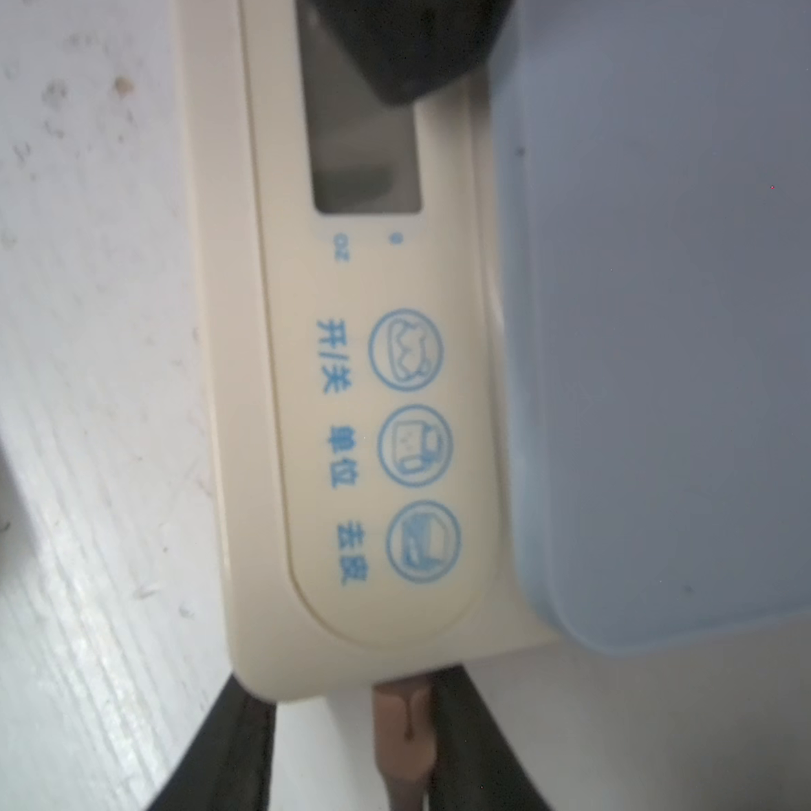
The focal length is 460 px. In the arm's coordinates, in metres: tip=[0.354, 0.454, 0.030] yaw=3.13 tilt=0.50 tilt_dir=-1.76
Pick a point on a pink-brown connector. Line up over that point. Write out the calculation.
Pink-brown connector: pixel (404, 730)
Spot straight below the gripper: (345, 659)
Error right in the image ≈ 0.008 m
Error up in the image ≈ -0.002 m
Image right, in the arm's axes = (cos(yaw), sin(yaw)) = (cos(3.13), sin(3.13)) = (-1.000, 0.012)
Image up, in the arm's axes = (-sin(yaw), cos(yaw)) = (-0.012, -1.000)
Move = error right * image right + error up * image up = 0.008 * (-1.000, 0.012) + (-0.002) * (-0.012, -1.000) = (-0.008, 0.002) m
Target = tip + move = (0.354, 0.454) + (-0.008, 0.002) = (0.346, 0.456) m
Distance to move = sqrt((-0.008)^2 + 0.002^2) = 0.008 m
Lined up to begin with (within 0.02 m)? 0.008 < 0.02, so yes
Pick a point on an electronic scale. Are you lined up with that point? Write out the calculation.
Electronic scale: pixel (393, 450)
Spot straight below the gripper: (345, 659)
Error right in the image ≈ 0.004 m
Error up in the image ≈ 0.042 m
Image right, in the arm's axes = (cos(yaw), sin(yaw)) = (cos(3.13), sin(3.13)) = (-1.000, 0.012)
Image up, in the arm's axes = (-sin(yaw), cos(yaw)) = (-0.012, -1.000)
Move = error right * image right + error up * image up = 0.004 * (-1.000, 0.012) + 0.042 * (-0.012, -1.000) = (-0.005, -0.042) m
Target = tip + move = (0.354, 0.454) + (-0.005, -0.042) = (0.349, 0.412) m
Distance to move = sqrt((-0.005)^2 + (-0.042)^2) = 0.042 m
Lined up (within 0.02 m)? 0.042 >= 0.02, so no
